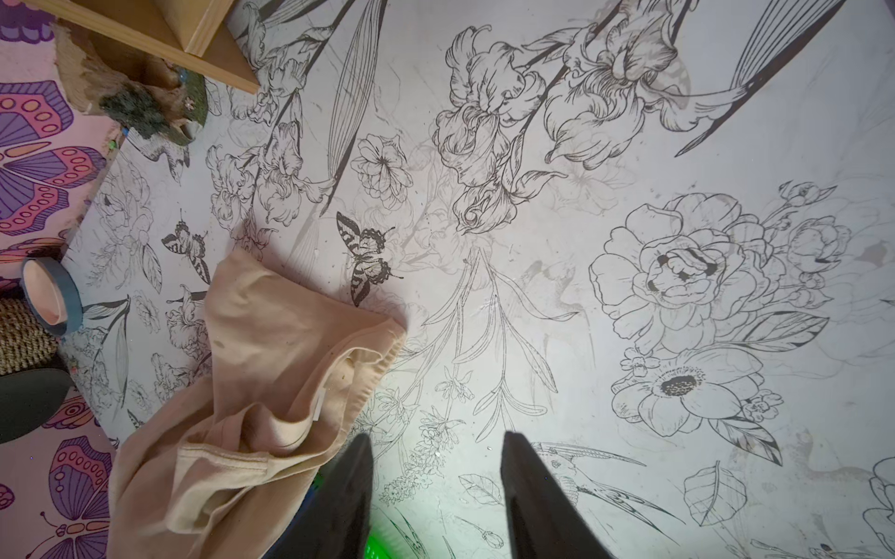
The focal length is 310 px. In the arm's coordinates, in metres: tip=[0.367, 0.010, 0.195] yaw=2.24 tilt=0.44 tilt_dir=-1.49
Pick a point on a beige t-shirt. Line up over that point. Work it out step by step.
Beige t-shirt: pixel (271, 378)
Going straight down, the gripper lands at: (523, 290)
Error right in the image ≈ -0.223 m
Error up in the image ≈ -0.089 m
Image right, in the arm's axes = (cos(yaw), sin(yaw)) = (cos(2.24), sin(2.24)) = (-0.620, 0.784)
Image up, in the arm's axes = (-sin(yaw), cos(yaw)) = (-0.784, -0.620)
Move = error right · image right + error up · image up = -0.223 · (-0.620, 0.784) + (-0.089) · (-0.784, -0.620) = (0.208, -0.120) m
Goal = tip + move = (0.367, 0.010) + (0.208, -0.120) = (0.575, -0.110) m
Distance to move = √(0.208² + (-0.120)²) = 0.240 m
Lined up before the move (within 0.02 m)? 0.240 ≥ 0.02, so no
